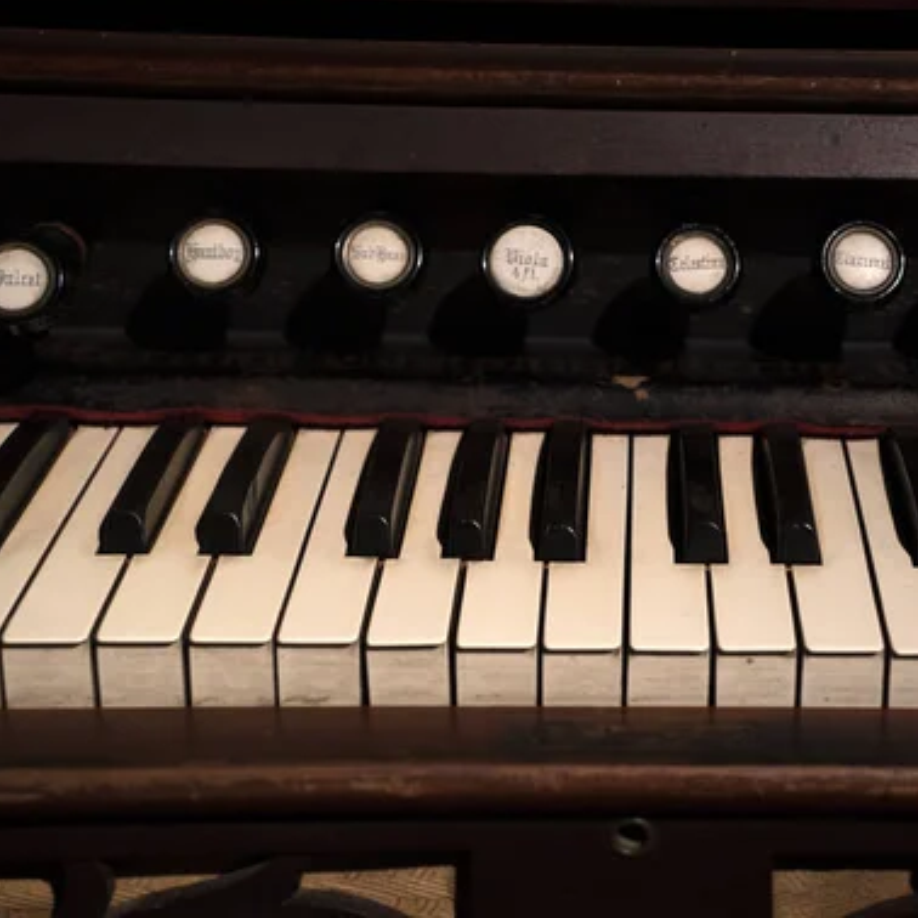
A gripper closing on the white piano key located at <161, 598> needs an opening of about 2.0 cm.
